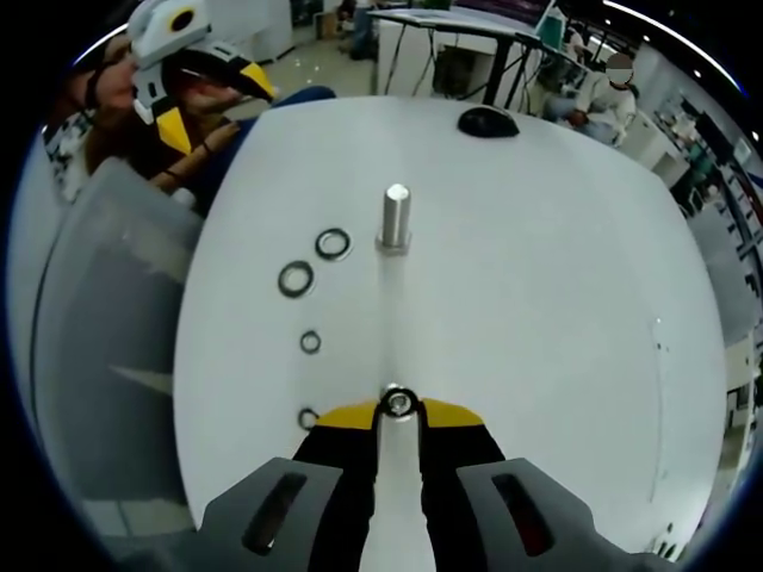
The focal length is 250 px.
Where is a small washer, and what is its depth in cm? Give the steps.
Location: (332, 255)
Edge pixels: (315, 244), (351, 244)
Span in the image = 351 - 315 = 36 px
True span ~ 3.5 cm
Depth = focal length * true span / span in the image = 250 * 3.5 / 36 = 24.3 cm
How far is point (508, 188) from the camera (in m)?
0.271
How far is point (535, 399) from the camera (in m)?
0.178
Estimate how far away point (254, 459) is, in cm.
15.1
